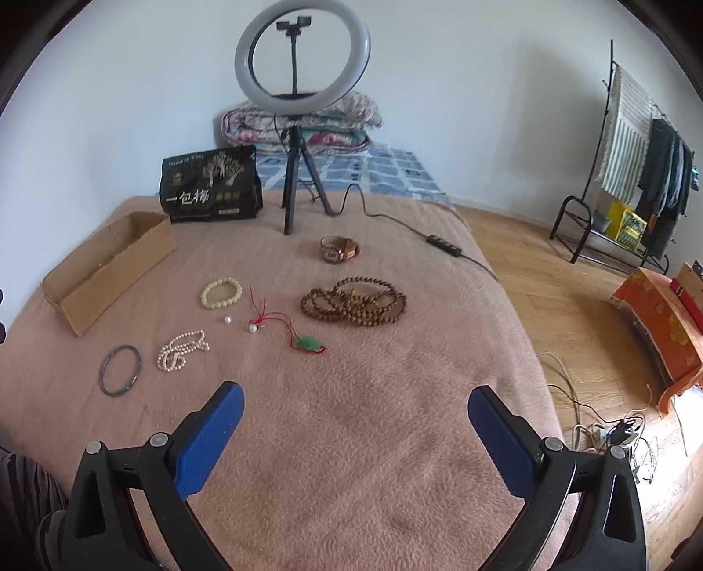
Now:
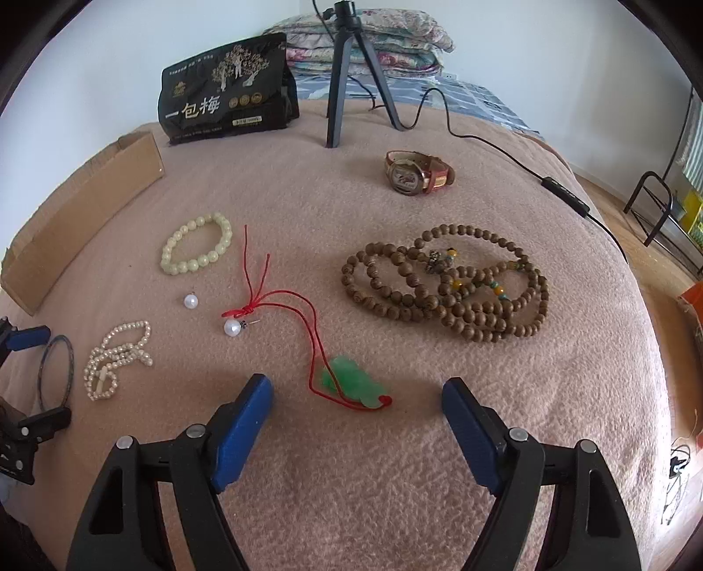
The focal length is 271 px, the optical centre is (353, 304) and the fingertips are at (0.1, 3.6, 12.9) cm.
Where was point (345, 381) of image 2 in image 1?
[306, 343]
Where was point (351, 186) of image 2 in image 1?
[302, 261]
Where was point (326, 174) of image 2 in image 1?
[287, 254]
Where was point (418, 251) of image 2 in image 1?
[335, 291]
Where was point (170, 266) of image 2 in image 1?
[209, 304]
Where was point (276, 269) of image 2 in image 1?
[269, 304]
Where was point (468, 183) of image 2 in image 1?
[370, 250]
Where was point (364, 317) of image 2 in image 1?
[311, 320]
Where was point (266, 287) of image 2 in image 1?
[266, 311]
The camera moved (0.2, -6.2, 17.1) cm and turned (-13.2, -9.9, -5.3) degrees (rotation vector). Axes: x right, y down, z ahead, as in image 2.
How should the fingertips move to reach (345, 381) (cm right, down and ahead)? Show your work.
Match in image 1: (306, 343)
Lens distortion: small
Corrected for the turn = (306, 343) rotated by (13.2, 9.9, 5.3) degrees = (353, 278)
Parallax in y = 278 - 381 = -103 px
Pixels from centre = 278 - 304 = -26 px
Depth = (focal length * move down - pixels from centre * move ahead) / parallax = (271 * (-6.2) - (-26) * 17.1) / (-103) = (-1680.2 - (-444.6)) / (-103) = -1235.6 / (-103) = 12.0 cm
Right of the camera = (x - centre x) * depth / focal length = (345 - 353) * 12.0 / 271 = -0.4 cm
Down from the camera = (y - centre y) * depth / focal length = (381 - 304) * 12.0 / 271 = 3.4 cm
From the fingertips = (right, down, depth) - fingertips = (-0.4, 3.4, 12.0) - (0.1, 3.6, 12.9) = (-0.5, -0.2, -0.9) cm
Would closing now pinch that exact spot? yes
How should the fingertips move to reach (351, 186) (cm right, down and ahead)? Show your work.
Match in image 1: (302, 261)
Lens distortion: small
Corrected for the turn = (302, 261) rotated by (13.2, 9.9, 5.3) degrees = (355, 192)
Parallax in y = 192 - 186 = 6 px, too small to triangulate
Depth ≈ 20.8 cm
Right of the camera ≈ -0.2 cm
Down from the camera ≈ -9.7 cm
From the fingertips = (right, down, depth) - fingertips = (-0.2, -9.7, 20.8) - (0.1, 3.6, 12.9) = (-0.3, -13.3, 7.9) cm
Would closing now pinch that exact spot? no
